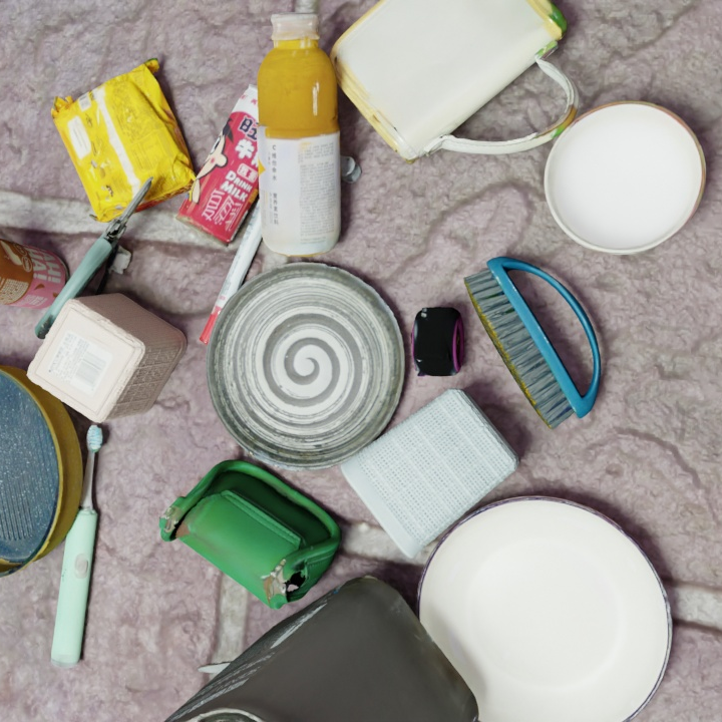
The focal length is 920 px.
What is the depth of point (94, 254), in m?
0.783
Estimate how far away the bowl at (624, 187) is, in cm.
70.5
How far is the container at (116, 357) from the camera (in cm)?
79.3
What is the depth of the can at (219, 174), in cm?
80.1
